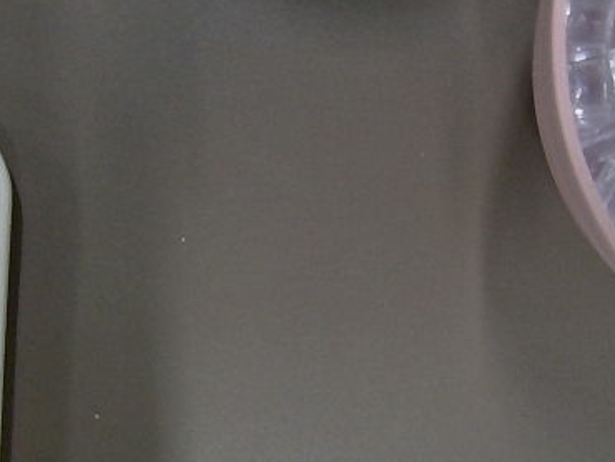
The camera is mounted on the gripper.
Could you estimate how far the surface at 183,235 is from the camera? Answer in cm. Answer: 29.6cm or so.
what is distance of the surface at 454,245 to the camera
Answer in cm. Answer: It's 30.1cm away.
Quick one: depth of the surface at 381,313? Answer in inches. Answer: 11.8in or so.
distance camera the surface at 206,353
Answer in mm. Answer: About 297mm from the camera.
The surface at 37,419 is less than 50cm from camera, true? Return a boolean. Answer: True
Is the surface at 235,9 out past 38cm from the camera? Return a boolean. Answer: False
